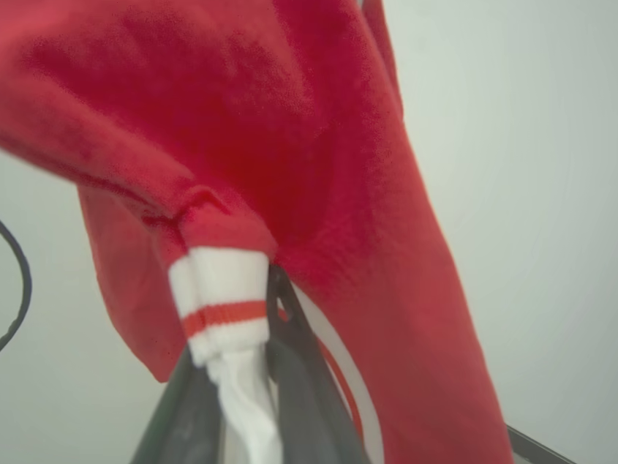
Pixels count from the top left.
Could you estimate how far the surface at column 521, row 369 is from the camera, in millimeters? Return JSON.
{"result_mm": 610}
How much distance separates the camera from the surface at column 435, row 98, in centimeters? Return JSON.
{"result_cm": 61.4}
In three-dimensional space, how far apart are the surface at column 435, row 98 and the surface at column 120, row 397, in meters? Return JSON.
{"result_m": 0.755}
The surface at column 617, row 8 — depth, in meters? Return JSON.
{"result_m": 0.405}
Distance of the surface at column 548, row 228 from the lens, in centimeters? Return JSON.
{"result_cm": 52.3}
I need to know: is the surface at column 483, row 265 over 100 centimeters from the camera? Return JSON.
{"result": false}
